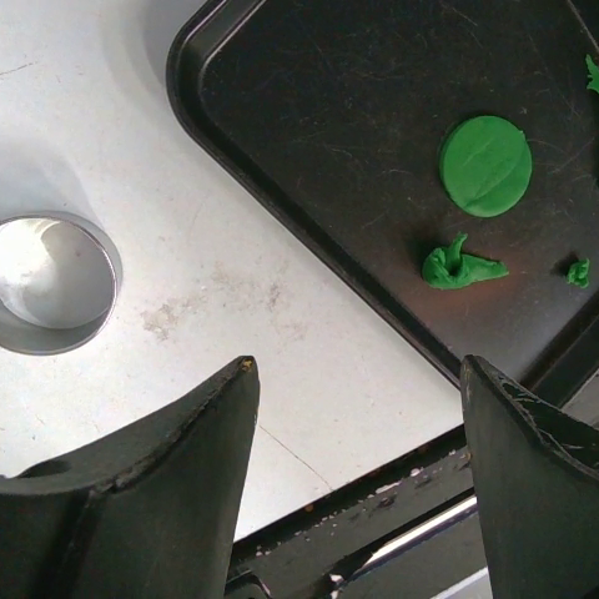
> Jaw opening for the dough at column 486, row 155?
63 millimetres
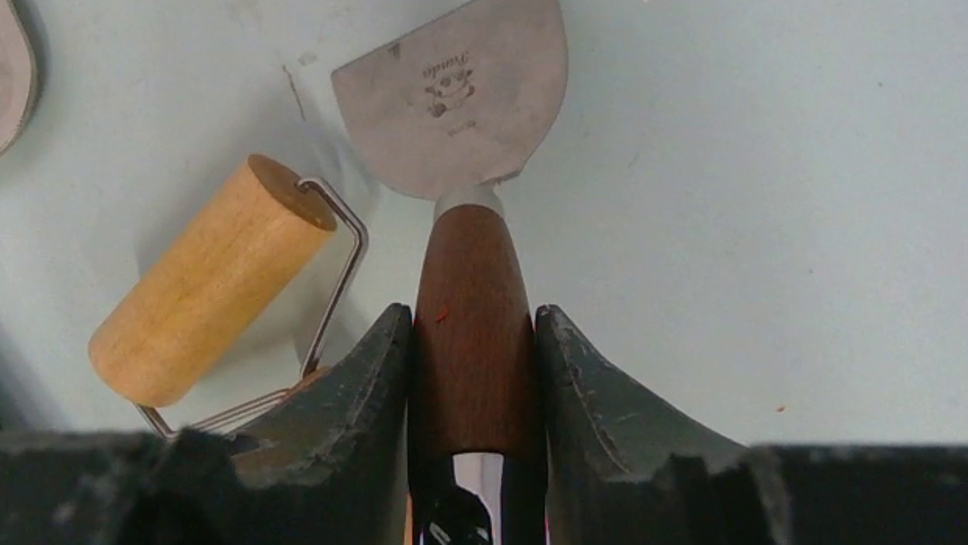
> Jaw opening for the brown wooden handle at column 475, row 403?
21 millimetres
